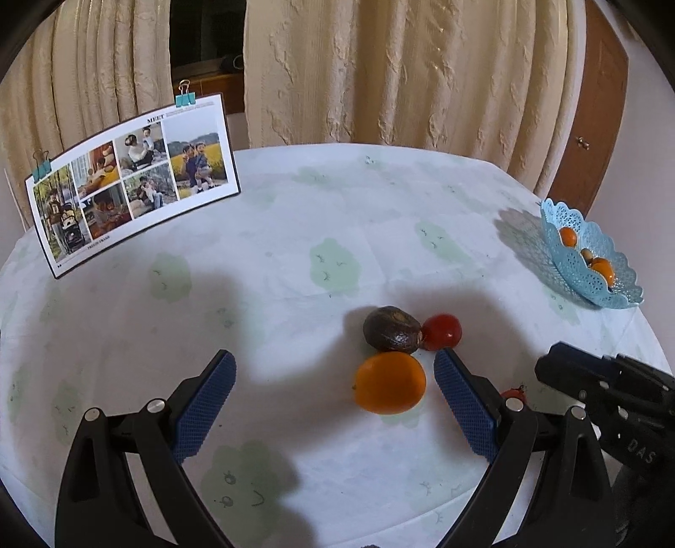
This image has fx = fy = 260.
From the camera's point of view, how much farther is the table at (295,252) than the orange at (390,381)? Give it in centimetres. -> 10.9 centimetres
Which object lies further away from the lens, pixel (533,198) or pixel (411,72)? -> Pixel (411,72)
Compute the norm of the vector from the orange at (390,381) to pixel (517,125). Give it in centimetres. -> 96.9 centimetres
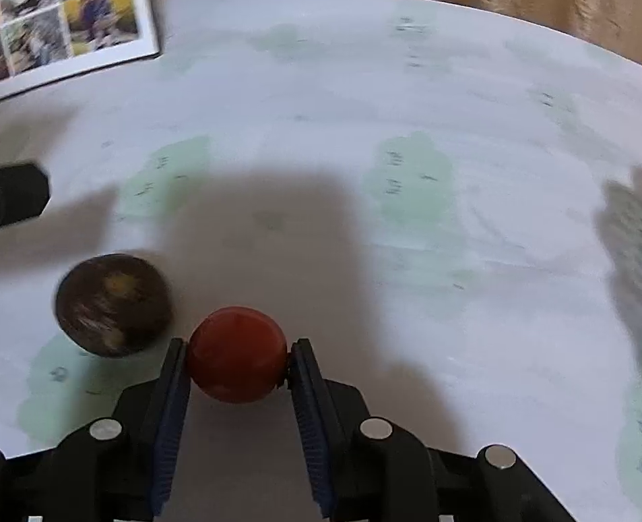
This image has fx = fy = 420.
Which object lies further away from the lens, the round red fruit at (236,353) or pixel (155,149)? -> Pixel (155,149)
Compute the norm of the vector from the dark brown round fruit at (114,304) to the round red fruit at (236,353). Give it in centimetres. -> 4.7 centimetres
